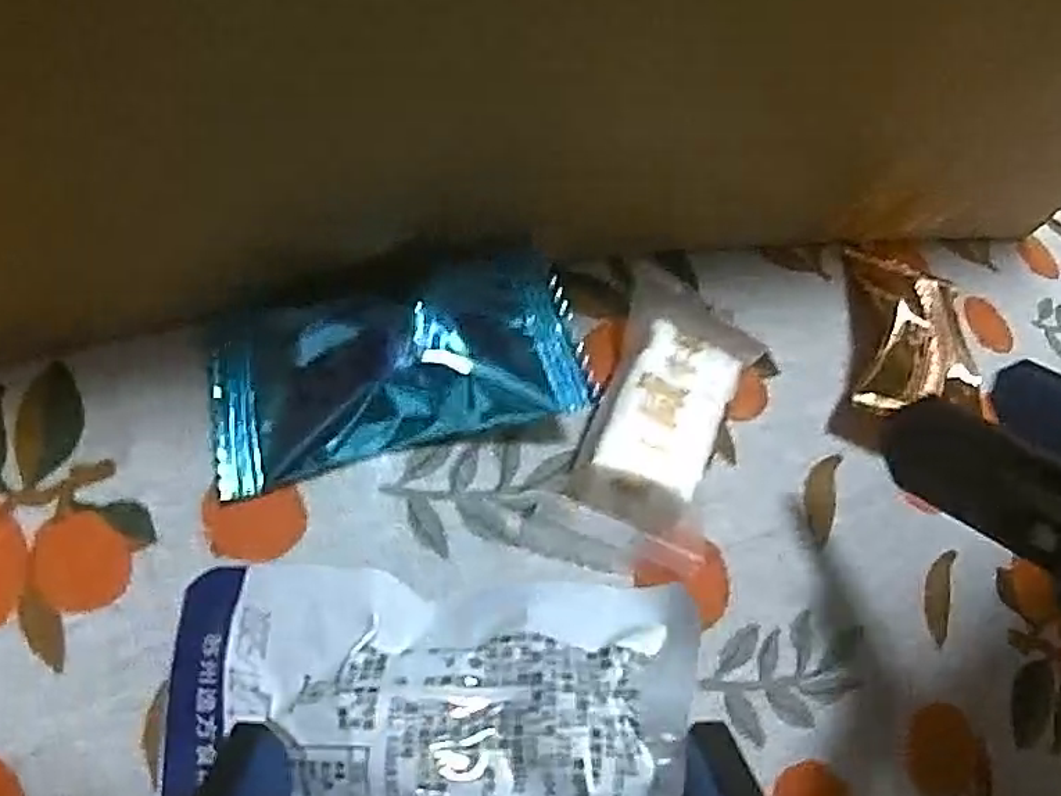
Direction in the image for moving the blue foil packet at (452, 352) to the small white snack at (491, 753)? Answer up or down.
down
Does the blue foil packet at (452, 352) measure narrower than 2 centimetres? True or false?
false
